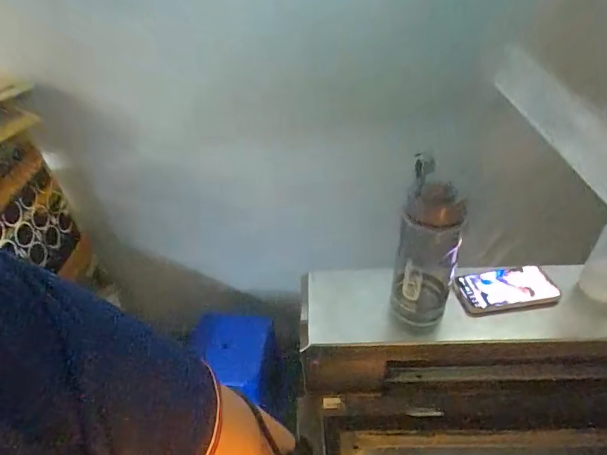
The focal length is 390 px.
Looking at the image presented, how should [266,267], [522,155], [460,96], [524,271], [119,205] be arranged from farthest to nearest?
[266,267] > [119,205] > [524,271] > [522,155] > [460,96]

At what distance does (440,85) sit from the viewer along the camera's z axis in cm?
43.0

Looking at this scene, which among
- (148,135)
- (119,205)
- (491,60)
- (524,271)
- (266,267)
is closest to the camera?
(491,60)

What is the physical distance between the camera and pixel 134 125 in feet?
3.192

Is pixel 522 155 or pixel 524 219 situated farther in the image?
pixel 524 219

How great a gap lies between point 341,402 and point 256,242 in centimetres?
83.7

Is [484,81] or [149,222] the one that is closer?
[484,81]

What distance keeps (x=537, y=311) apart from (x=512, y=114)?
327 millimetres

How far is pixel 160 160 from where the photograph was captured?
107.3 centimetres

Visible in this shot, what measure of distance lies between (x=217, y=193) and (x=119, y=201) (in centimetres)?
33.2

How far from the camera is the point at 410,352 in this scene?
0.625 meters

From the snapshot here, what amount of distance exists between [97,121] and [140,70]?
34.4 cm

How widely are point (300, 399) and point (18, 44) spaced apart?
3.353 feet

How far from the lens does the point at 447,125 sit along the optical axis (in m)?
0.534

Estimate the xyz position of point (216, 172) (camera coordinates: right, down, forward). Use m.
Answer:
(-0.240, -0.151, 1.082)

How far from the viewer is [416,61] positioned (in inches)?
14.04

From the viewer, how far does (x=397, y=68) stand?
0.350m

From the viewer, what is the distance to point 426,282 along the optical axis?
689mm

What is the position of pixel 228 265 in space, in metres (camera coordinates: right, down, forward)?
(-0.284, 0.144, 1.491)

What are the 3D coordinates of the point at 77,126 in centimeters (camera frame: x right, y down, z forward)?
(-59.6, -26.7, 103.9)

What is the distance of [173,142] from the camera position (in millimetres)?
982

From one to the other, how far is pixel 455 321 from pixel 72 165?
112.9 centimetres

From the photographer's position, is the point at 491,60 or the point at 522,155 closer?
the point at 491,60
